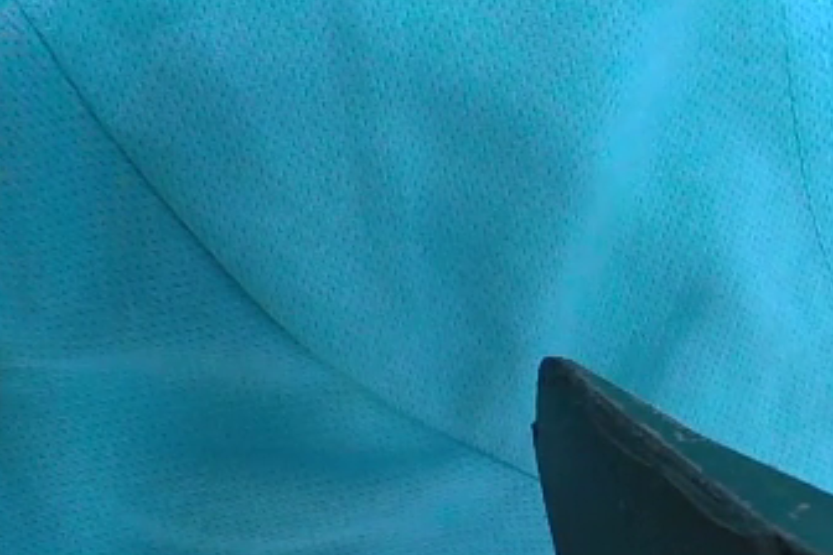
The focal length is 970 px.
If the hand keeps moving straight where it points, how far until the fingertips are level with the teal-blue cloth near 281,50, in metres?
0.039 m
